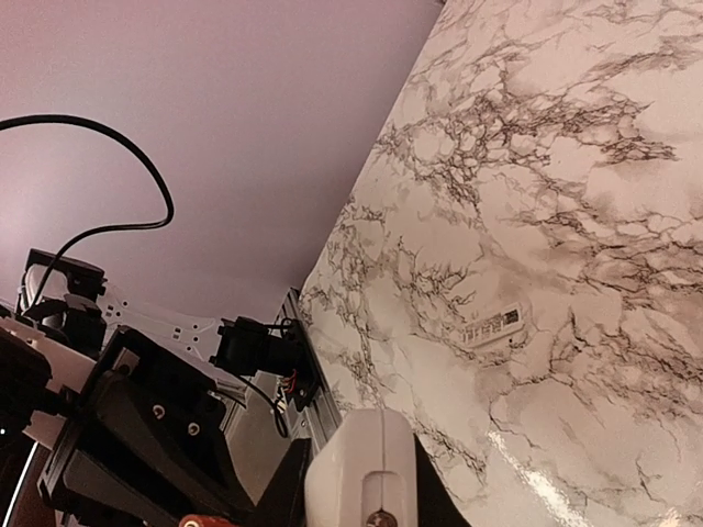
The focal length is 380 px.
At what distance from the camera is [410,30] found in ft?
2.263

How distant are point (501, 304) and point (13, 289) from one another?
0.926 m

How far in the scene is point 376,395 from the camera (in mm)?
403

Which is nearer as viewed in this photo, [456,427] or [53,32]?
[456,427]

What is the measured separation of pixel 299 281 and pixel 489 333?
0.556 m

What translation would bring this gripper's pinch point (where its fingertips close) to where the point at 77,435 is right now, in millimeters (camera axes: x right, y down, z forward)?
(-113, 22, 25)

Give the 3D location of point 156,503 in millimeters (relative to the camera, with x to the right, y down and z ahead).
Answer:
(-65, 84, 102)

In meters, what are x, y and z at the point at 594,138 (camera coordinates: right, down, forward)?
(0.205, -0.099, 0.251)

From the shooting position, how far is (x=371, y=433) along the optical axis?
6.4cm

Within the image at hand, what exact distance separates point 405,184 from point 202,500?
0.476m

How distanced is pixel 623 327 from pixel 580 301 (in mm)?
41

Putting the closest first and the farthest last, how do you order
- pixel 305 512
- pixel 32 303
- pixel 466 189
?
pixel 305 512 < pixel 32 303 < pixel 466 189

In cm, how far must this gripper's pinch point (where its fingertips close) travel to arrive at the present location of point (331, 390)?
42.2

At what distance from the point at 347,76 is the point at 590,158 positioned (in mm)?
555

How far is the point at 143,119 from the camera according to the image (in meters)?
0.609

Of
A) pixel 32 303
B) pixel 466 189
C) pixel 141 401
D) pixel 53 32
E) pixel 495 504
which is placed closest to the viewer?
pixel 141 401

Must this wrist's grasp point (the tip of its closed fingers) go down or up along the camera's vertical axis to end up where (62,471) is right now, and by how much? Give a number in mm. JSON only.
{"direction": "down", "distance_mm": 37}

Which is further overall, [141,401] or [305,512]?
[141,401]

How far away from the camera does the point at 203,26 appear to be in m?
0.584

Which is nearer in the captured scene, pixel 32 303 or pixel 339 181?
pixel 32 303

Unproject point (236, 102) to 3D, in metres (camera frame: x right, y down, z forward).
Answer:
(-0.199, -0.297, 0.650)

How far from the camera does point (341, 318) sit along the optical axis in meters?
0.550

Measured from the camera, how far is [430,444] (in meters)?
0.303

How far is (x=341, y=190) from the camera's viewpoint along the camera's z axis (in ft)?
2.489

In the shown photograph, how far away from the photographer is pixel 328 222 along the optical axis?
2.545 ft

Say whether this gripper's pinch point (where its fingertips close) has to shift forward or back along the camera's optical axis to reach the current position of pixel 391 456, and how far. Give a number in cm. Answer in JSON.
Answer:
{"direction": "back", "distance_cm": 3.4}

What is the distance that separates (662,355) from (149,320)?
0.560m
